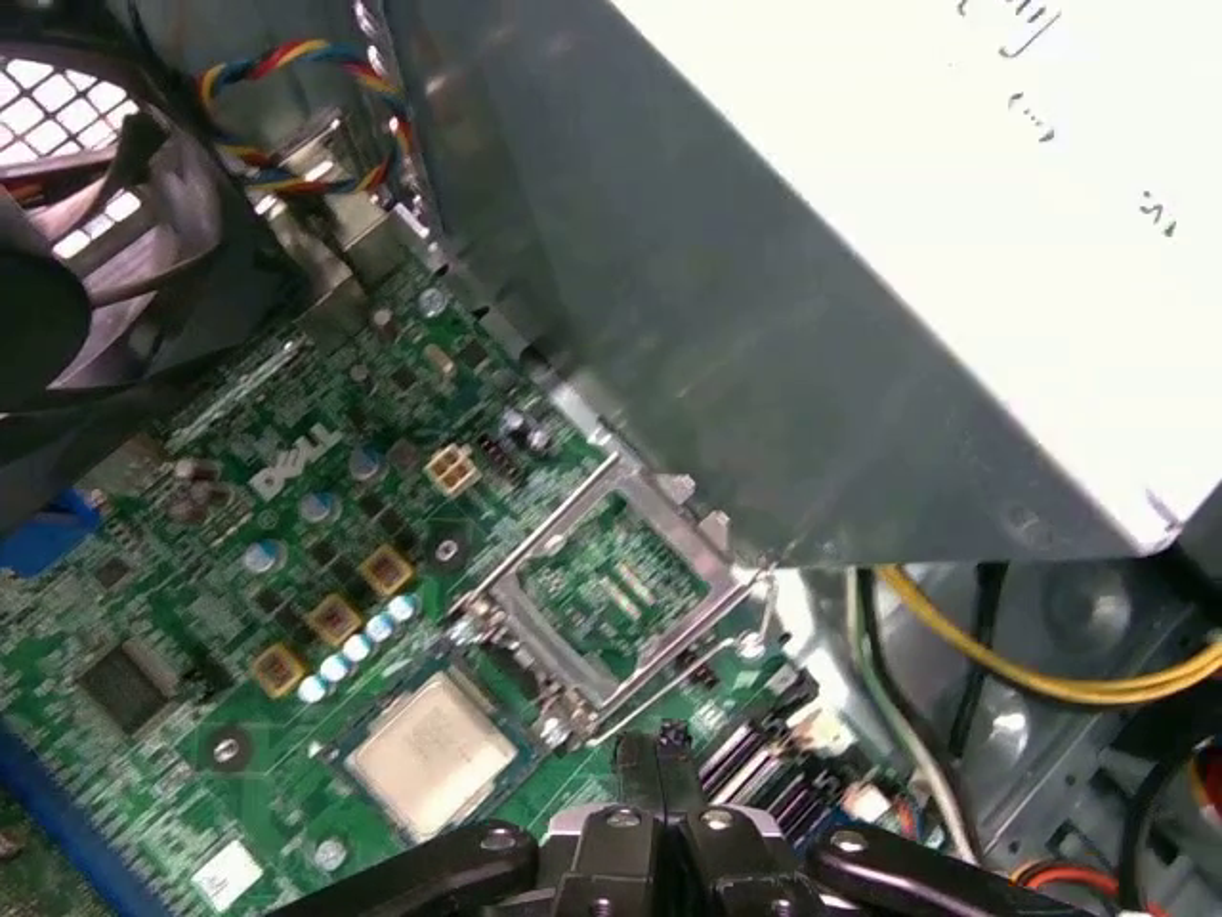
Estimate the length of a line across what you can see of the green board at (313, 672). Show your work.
Real size ≈ 15.9 cm
Edges: (113, 844), (584, 440)
Size in the image = √((584 − 113)² + (844 − 440)²) = 621 px
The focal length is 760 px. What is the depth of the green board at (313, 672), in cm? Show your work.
Distance = focal length × real size / size in the image = 760 × 15.9 / 621 = 19.5 cm
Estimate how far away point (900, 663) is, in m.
0.226
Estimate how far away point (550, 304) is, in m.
0.182
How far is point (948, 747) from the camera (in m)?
0.223
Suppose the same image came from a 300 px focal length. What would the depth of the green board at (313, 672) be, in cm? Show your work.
Distance = focal length × real size / size in the image = 300 × 15.9 / 621 = 7.7 cm
